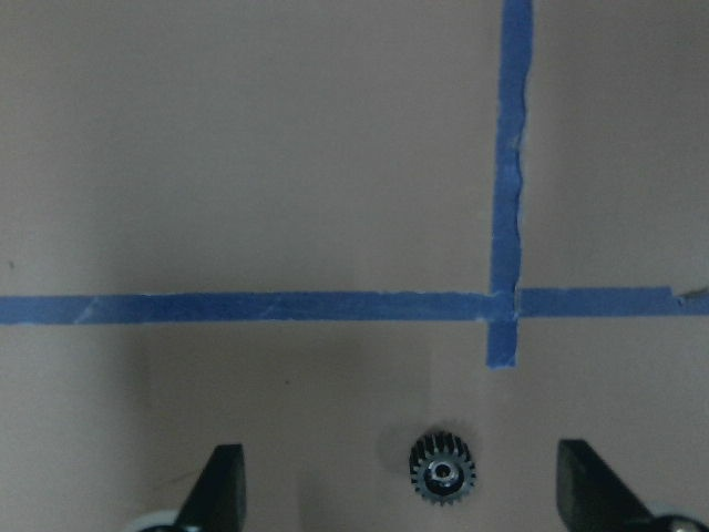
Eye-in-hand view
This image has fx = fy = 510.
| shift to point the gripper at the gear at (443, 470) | 1.7 cm right, 1.3 cm down |
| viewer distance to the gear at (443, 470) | 17.5 cm |
